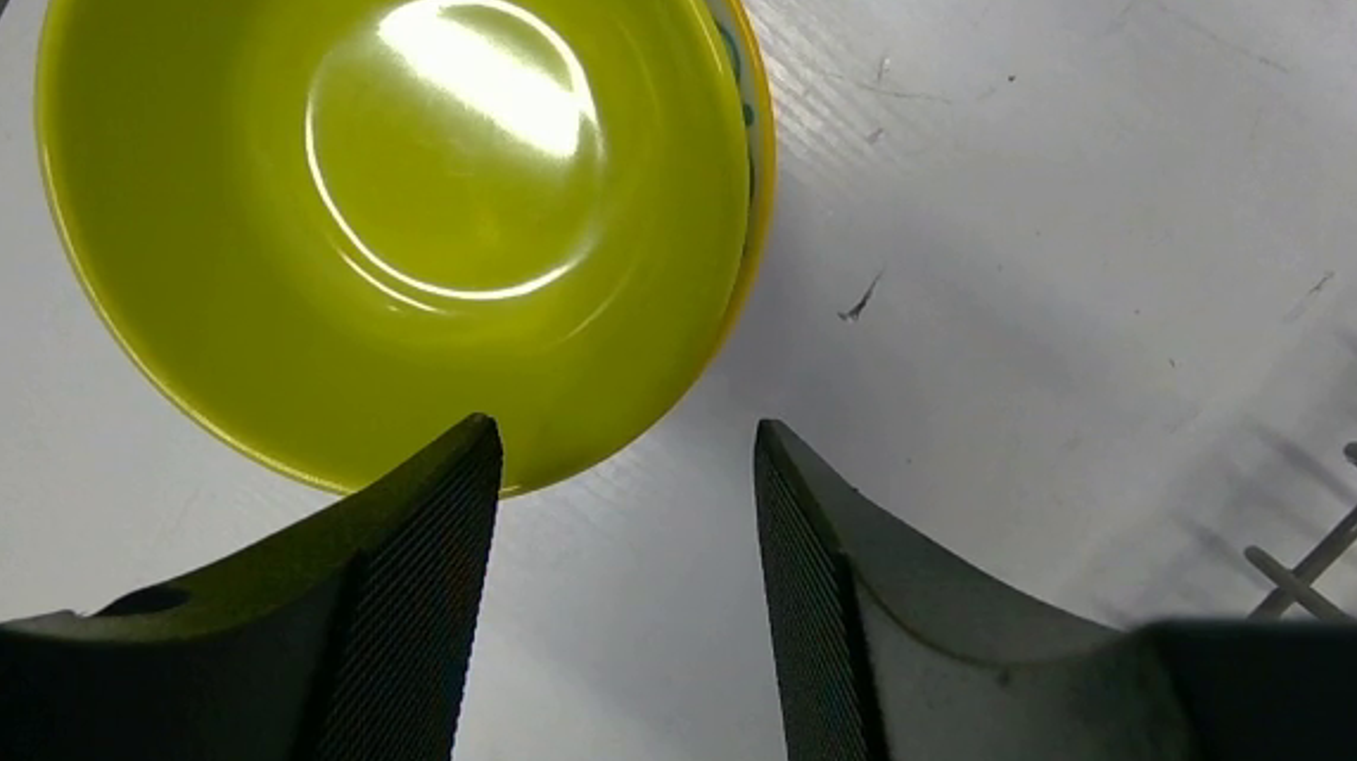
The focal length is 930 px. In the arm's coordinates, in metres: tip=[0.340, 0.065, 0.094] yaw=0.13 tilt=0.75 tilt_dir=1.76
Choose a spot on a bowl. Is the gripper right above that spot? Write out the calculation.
Bowl: at (392, 100)
Going straight down, the gripper lands at: (631, 418)
Offset right in the image ≈ -0.049 m
Offset up in the image ≈ 0.057 m
Image right, in the arm's axes = (cos(yaw), sin(yaw)) = (cos(0.13), sin(0.13)) = (0.992, 0.130)
Image up, in the arm's axes = (-sin(yaw), cos(yaw)) = (-0.130, 0.992)
Move = offset right × image right + offset up × image up = -0.049 × (0.992, 0.130) + 0.057 × (-0.130, 0.992) = (-0.056, 0.050) m
New position = tip + move = (0.340, 0.065) + (-0.056, 0.050) = (0.284, 0.115) m
Distance to move = √((-0.056)² + 0.050²) = 0.075 m
Lined up (within 0.02 m)? 0.075 ≥ 0.02, so no
